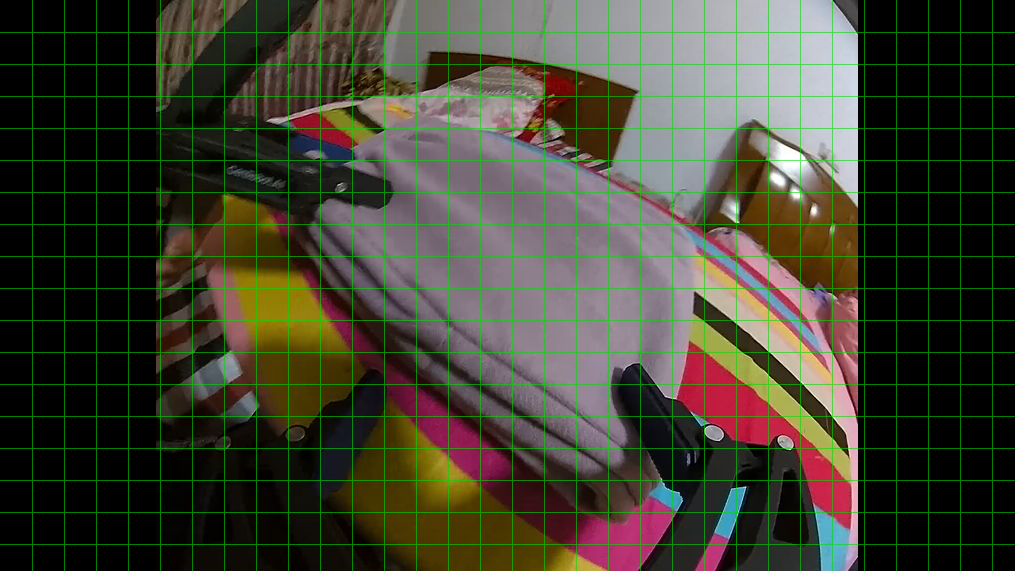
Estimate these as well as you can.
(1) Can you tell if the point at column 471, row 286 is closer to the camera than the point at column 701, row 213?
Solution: yep
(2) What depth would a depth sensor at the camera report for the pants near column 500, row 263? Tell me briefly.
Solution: It's about 12.4 cm away.
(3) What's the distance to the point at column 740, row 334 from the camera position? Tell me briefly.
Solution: Approximately 22.0 cm.
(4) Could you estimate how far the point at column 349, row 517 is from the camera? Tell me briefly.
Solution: The camera is 7.0 cm from the point at column 349, row 517.
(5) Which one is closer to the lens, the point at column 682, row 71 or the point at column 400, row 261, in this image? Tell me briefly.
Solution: The closer one is the point at column 400, row 261.
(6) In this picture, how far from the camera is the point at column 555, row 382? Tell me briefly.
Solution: I'd estimate 9.1 cm.
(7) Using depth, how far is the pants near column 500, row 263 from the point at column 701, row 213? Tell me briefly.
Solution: I get 163.8 cm.
